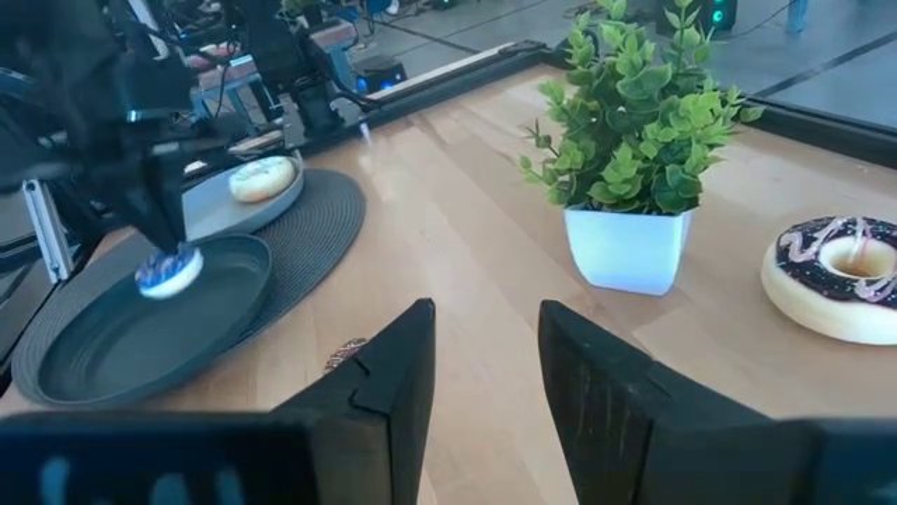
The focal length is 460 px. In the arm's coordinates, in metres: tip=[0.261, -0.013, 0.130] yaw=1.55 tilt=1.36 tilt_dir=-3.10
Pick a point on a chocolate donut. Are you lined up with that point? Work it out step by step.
Chocolate donut: at (838, 275)
Spot straight below the gripper: below the picture
Offset right in the picture ≈ 0.163 m
Offset up in the picture ≈ 0.102 m
Picture right, in the arm's axes = (cos(yaw), sin(yaw)) = (cos(1.55), sin(1.55)) = (0.021, 1.000)
Picture up, in the arm's axes = (-sin(yaw), cos(yaw)) = (-1.000, 0.021)
Move = offset right × picture right + offset up × picture up = 0.163 × (0.021, 1.000) + 0.102 × (-1.000, 0.021) = (-0.099, 0.165) m
New position = tip + move = (0.261, -0.013) + (-0.099, 0.165) = (0.162, 0.152) m
Length of the move = √((-0.099)² + 0.165²) = 0.192 m
Lined up (within 0.02 m)? 0.192 ≥ 0.02, so no
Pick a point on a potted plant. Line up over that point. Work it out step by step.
Potted plant: at (638, 140)
Spot straight below the gripper: below the picture
Offset right in the picture ≈ 0.080 m
Offset up in the picture ≈ 0.139 m
Picture right, in the arm's axes = (cos(yaw), sin(yaw)) = (cos(1.55), sin(1.55)) = (0.021, 1.000)
Picture up, in the arm's axes = (-sin(yaw), cos(yaw)) = (-1.000, 0.021)
Move = offset right × picture right + offset up × picture up = 0.080 × (0.021, 1.000) + 0.139 × (-1.000, 0.021) = (-0.137, 0.083) m
New position = tip + move = (0.261, -0.013) + (-0.137, 0.083) = (0.124, 0.070) m
Length of the move = √((-0.137)² + 0.083²) = 0.160 m
Lined up before moving (within 0.02 m)? 0.160 ≥ 0.02, so no
